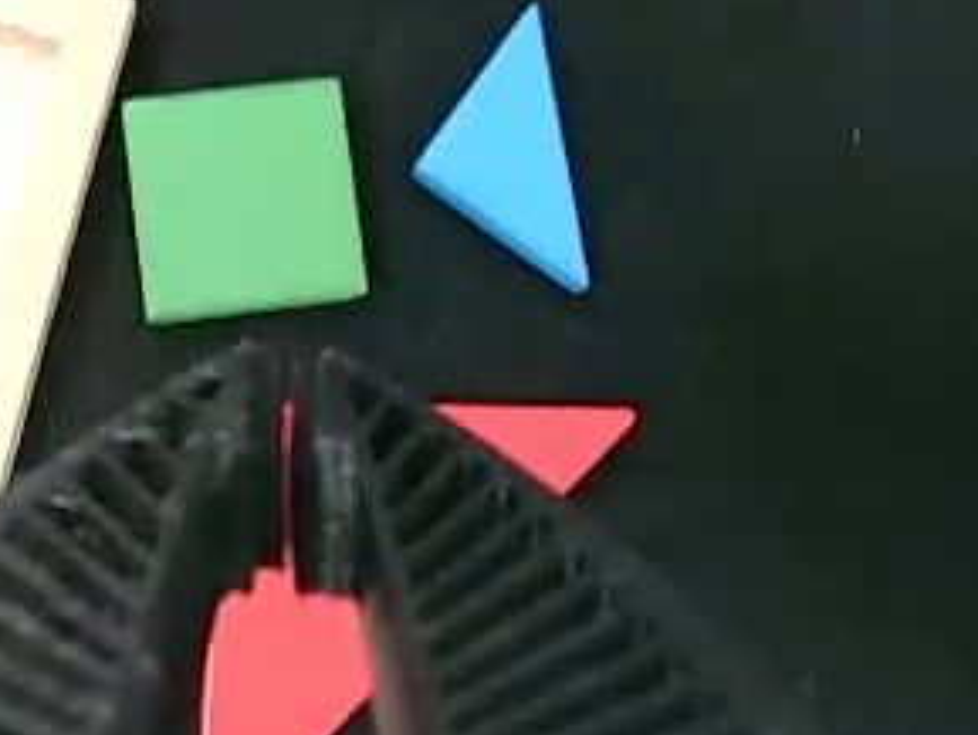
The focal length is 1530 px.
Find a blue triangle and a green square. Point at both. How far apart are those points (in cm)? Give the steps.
Blue triangle: pixel (516, 154), depth ≈ 25.0 cm
Green square: pixel (245, 198), depth ≈ 24.3 cm
Offset across the image ≈ 4.4 cm
Depth offset = 25.0 − 24.3 = 0.7 cm
Total distance = √(offset across the image² + depth offset²) = √(4.4² + 0.7²) = 4.5 cm
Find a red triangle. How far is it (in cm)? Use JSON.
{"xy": [269, 702], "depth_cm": 23.6}
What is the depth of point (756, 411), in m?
0.255
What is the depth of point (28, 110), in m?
0.248
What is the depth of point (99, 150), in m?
0.250
